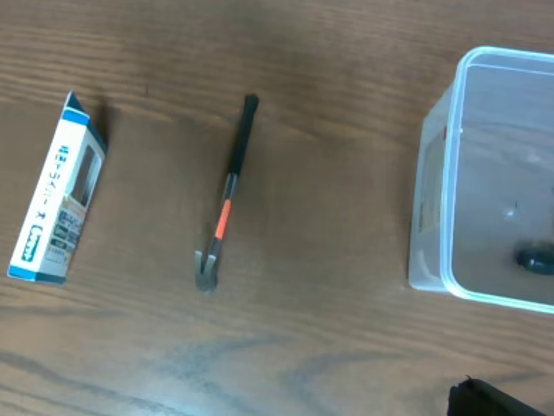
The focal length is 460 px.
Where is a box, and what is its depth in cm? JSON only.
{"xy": [63, 195], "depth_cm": 34.7}
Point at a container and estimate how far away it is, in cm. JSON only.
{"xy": [547, 141], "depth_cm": 41.9}
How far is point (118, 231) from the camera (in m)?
0.418
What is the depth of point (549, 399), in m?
0.386
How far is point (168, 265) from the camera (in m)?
0.412
